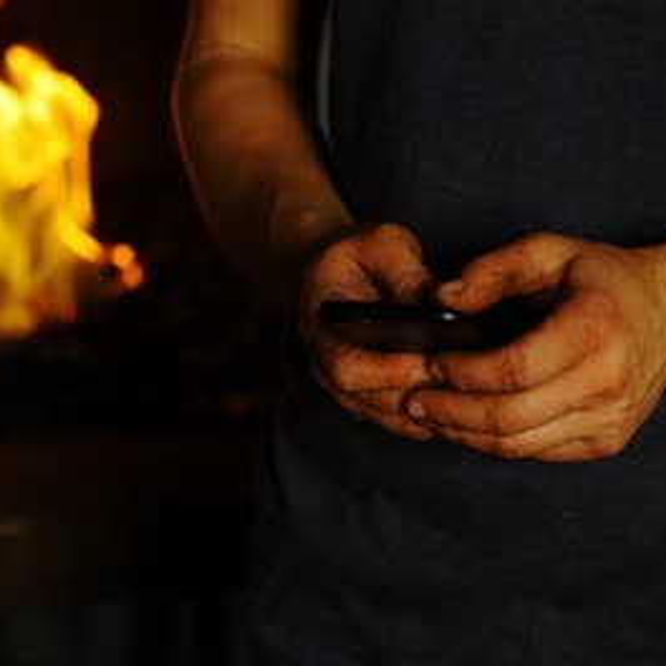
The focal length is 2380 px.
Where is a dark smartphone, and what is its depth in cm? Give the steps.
Pixel: (399, 326)
Edges: (319, 314), (480, 334)
Size in pixels = √((480 - 319)² + (334 - 314)²) = 162 px
True size ≈ 8.5 cm
Distance = focal length · true size / size in pixels = 2380 · 8.5 / 162 = 124.9 cm
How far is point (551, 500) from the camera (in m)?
1.395
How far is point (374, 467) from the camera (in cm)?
146.1
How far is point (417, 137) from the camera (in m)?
1.428
